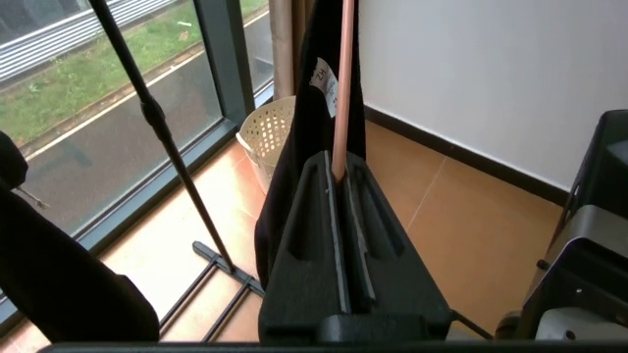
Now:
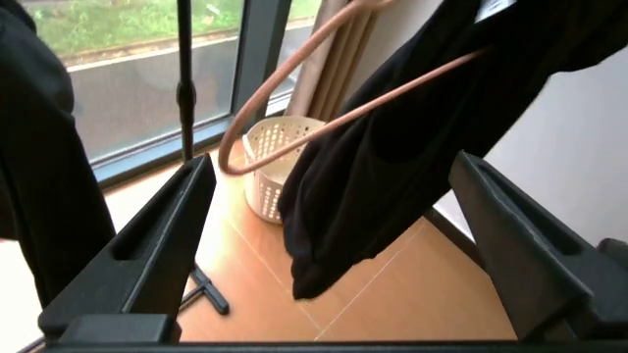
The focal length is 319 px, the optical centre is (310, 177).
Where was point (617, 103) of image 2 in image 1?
out of view
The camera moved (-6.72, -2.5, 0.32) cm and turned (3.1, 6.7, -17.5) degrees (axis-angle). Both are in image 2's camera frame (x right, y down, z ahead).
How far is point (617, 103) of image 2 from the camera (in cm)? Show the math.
In image 1: out of view, so can't triangulate
Depth ≈ 91.6 cm
